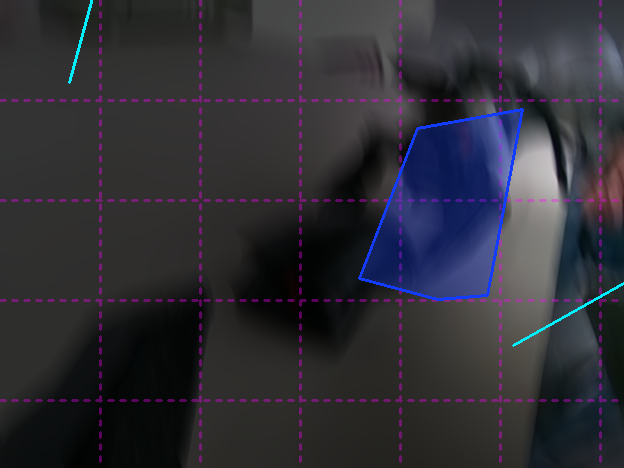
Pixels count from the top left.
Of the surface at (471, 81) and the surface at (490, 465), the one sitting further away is the surface at (471, 81).
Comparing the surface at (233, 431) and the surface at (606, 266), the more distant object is the surface at (606, 266).
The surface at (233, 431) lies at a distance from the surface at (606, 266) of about 85.0 centimeters.
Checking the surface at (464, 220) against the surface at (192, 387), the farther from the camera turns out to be the surface at (464, 220).
